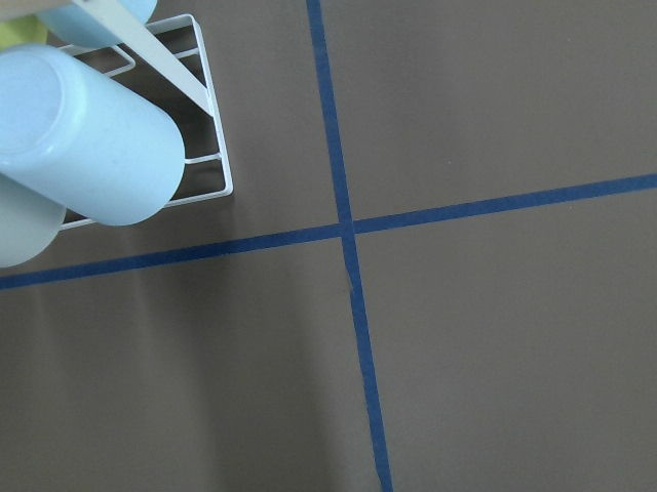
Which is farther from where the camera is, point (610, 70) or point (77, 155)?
point (610, 70)

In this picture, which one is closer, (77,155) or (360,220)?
(77,155)

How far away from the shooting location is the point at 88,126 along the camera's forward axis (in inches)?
7.84

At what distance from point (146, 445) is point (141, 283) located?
12.1cm

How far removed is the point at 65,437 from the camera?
358mm

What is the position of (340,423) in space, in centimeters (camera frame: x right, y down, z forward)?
(0.8, 13.0, 34.4)

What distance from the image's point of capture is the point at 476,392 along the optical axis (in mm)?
337

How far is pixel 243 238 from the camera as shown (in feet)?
1.14

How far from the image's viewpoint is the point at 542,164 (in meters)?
0.33

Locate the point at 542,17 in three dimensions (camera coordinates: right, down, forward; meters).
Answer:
(0.149, -0.159, 0.332)

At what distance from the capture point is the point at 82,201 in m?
0.23

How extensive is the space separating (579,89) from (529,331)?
173 millimetres

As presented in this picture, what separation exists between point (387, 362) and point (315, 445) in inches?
3.17

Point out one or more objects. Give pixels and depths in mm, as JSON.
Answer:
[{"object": "pale-blue cup", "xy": [87, 134], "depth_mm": 200}]

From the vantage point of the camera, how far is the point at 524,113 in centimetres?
33.4

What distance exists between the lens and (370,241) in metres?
0.34

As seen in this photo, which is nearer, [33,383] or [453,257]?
[453,257]

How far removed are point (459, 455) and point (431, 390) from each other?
0.05 metres
